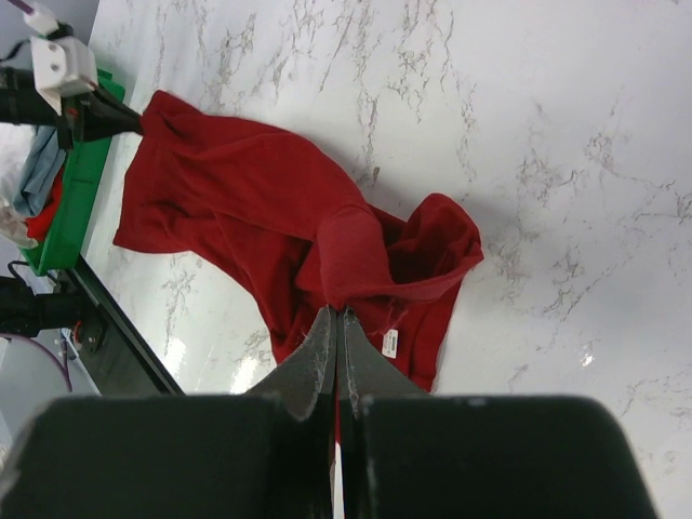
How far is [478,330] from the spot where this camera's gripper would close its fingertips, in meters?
0.233

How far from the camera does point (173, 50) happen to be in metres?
0.614

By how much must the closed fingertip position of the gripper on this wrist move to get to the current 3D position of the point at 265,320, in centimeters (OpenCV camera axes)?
(-8.3, 4.4, 31.0)

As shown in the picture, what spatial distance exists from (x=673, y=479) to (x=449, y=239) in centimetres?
21.6

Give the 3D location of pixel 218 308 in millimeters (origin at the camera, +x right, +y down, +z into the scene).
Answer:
(-159, 61, 539)

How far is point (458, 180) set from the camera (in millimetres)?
362

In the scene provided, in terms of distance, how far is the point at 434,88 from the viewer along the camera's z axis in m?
0.377

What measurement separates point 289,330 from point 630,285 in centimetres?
29.9

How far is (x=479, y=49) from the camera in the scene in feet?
1.163

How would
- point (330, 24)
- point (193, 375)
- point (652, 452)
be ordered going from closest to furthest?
1. point (652, 452)
2. point (330, 24)
3. point (193, 375)

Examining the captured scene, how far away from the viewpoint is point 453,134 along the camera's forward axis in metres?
0.366

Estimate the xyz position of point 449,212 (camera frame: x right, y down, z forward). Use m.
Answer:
(0.084, -0.038, 0.336)

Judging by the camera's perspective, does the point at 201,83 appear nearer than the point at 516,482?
No

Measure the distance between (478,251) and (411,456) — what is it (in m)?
0.307

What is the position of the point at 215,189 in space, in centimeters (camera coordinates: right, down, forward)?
(-15.1, -8.3, 49.7)

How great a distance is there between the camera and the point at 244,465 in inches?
1.24

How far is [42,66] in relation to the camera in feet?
1.271

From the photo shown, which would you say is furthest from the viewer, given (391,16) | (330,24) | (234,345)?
(234,345)

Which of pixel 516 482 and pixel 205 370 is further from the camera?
pixel 205 370

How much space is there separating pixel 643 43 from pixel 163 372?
64.7 centimetres

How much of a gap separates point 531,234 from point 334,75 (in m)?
0.260

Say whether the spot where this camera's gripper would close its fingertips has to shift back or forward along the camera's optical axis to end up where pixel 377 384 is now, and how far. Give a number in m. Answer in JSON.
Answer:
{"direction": "back", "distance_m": 0.066}

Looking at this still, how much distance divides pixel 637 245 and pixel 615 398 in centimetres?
10.7

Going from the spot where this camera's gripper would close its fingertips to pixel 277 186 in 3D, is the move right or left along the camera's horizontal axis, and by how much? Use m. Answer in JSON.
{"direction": "left", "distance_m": 0.068}

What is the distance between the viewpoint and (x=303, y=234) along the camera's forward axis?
415mm

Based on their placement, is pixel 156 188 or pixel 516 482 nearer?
pixel 516 482

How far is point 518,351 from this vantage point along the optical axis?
13.02 inches
